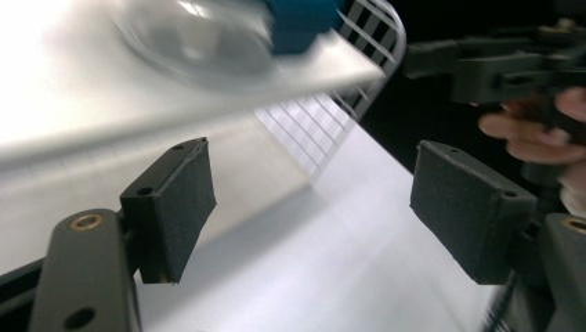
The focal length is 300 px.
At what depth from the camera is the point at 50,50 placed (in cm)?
15.6

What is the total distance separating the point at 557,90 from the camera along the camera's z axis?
16.7 centimetres

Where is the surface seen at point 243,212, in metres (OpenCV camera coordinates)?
(-0.059, 0.055, 0.361)

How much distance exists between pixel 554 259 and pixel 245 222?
0.334 m

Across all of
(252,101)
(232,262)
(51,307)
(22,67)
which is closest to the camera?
(51,307)

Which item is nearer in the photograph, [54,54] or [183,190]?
[183,190]

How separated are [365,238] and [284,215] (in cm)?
12.6

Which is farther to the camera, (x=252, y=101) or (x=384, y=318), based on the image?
(x=384, y=318)

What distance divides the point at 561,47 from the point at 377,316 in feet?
1.027

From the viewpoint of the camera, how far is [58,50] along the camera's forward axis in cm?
15.8

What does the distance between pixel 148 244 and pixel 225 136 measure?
37.2 cm

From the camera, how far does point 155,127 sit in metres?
0.155

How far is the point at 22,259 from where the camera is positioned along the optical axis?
0.248 metres

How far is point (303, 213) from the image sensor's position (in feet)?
1.362

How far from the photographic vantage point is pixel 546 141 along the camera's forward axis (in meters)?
0.216

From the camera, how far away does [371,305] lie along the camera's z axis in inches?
14.26

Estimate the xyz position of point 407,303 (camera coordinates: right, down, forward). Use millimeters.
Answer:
(147, 177, 384)
